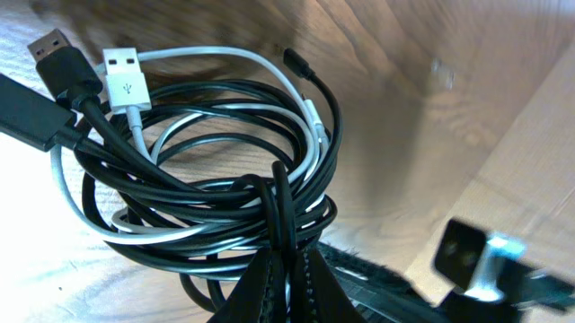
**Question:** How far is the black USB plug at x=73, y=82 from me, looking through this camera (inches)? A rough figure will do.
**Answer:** 4 inches

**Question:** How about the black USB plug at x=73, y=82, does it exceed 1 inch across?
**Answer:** no

